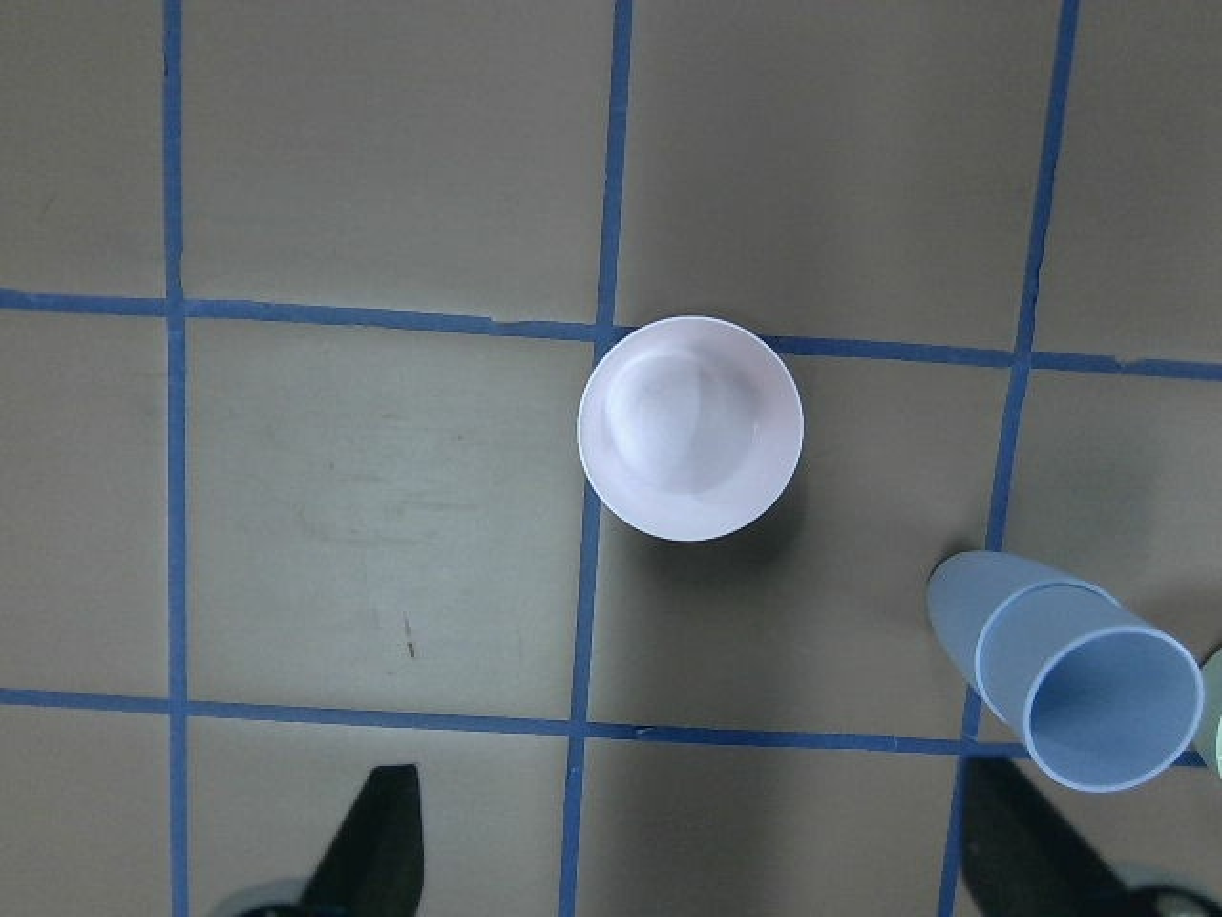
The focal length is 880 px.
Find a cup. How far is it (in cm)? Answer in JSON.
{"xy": [1100, 692], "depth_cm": 42.6}
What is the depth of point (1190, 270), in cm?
49.9
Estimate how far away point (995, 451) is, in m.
0.514
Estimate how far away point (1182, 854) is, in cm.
55.5
